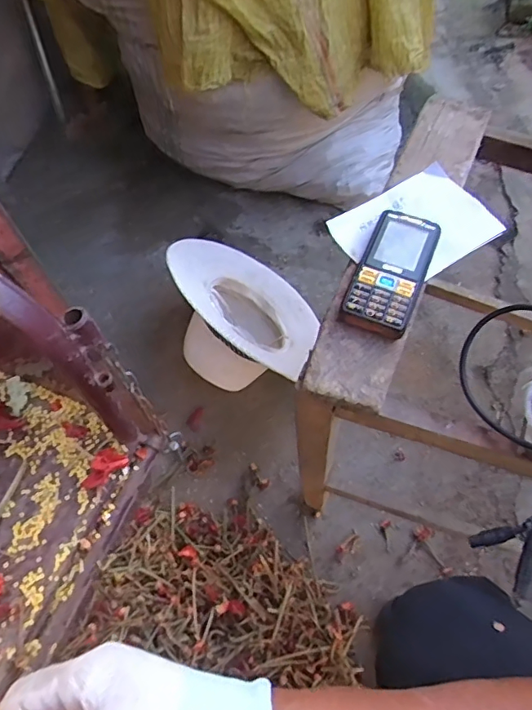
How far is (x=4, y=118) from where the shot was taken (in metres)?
1.107

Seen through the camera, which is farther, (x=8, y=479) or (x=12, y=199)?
(x=12, y=199)

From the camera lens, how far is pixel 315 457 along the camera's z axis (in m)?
0.571

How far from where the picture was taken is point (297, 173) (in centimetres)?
104.7

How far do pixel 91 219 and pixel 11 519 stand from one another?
2.724 feet

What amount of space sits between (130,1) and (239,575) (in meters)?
0.841

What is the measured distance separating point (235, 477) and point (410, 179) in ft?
1.719

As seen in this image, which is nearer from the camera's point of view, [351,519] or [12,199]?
[351,519]

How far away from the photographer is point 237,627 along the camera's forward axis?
66.0cm

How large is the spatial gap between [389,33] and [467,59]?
575 mm

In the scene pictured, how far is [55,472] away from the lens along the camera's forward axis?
442 mm

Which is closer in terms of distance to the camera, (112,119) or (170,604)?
(170,604)

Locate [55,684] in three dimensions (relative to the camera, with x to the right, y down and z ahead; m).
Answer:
(-0.102, 0.159, 0.249)

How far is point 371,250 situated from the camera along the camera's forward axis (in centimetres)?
46.6

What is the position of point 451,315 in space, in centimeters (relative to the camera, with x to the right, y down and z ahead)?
(32.5, -6.9, 90.2)

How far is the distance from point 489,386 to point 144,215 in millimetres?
782

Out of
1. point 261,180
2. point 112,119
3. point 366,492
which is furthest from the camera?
point 112,119

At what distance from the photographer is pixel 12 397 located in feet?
1.559

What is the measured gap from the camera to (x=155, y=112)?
39.27 inches

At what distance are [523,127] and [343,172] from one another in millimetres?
410

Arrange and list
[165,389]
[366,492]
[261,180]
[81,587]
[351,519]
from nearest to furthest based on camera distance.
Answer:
[81,587], [366,492], [351,519], [165,389], [261,180]

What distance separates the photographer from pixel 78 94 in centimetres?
120.9

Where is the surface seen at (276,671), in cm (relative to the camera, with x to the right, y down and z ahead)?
(1.3, 39.0, 63.5)
